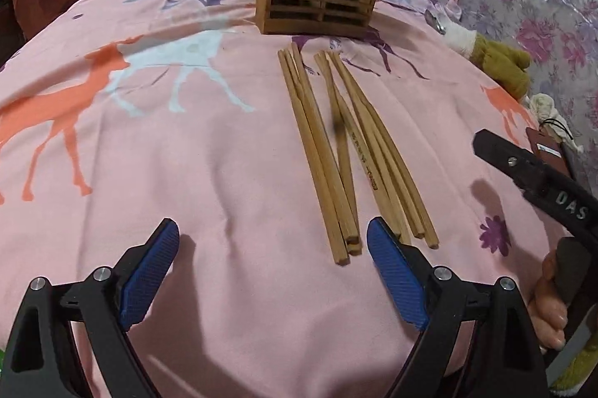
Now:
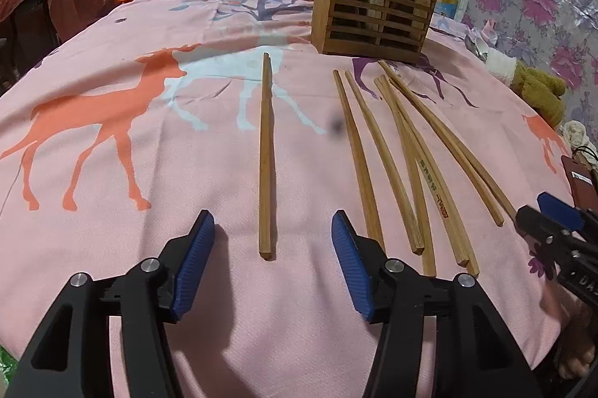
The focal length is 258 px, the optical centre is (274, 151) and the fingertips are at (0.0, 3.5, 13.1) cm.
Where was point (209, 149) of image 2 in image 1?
[142, 134]
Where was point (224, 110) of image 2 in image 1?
[158, 96]
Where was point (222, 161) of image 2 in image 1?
[153, 143]
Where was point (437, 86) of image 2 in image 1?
[383, 59]
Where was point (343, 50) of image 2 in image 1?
[284, 29]
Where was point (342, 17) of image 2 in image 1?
out of view
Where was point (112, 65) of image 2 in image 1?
[65, 63]
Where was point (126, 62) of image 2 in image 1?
[77, 59]
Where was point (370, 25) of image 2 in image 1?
[313, 2]
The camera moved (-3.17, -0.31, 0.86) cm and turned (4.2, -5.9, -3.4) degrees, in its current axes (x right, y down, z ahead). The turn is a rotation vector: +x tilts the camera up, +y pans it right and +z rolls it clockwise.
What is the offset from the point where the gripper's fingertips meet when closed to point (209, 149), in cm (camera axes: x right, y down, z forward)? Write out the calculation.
Match in image 1: (142, 134)
Lens distortion: too large to triangulate
Depth ≈ 16.1 cm
Right of the camera = (x - centre x) × depth / focal length = (209 - 274) × 16.1 / 258 = -4.1 cm
Down from the camera = (y - centre y) × depth / focal length = (149 - 151) × 16.1 / 258 = -0.1 cm
Offset = (right, down, depth) - fingertips = (-4.1, -0.1, 16.1) - (0.0, 3.5, 13.1) = (-4.1, -3.6, 3.0) cm
Between the fingers? no
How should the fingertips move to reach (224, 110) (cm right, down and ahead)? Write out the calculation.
Match in image 1: (158, 96)
Lens distortion: too large to triangulate
Depth ≈ 19.2 cm
Right of the camera = (x - centre x) × depth / focal length = (224 - 274) × 19.2 / 258 = -3.7 cm
Down from the camera = (y - centre y) × depth / focal length = (110 - 151) × 19.2 / 258 = -3.1 cm
Offset = (right, down, depth) - fingertips = (-3.7, -3.1, 19.2) - (0.0, 3.5, 13.1) = (-3.7, -6.6, 6.1) cm
Between the fingers? no
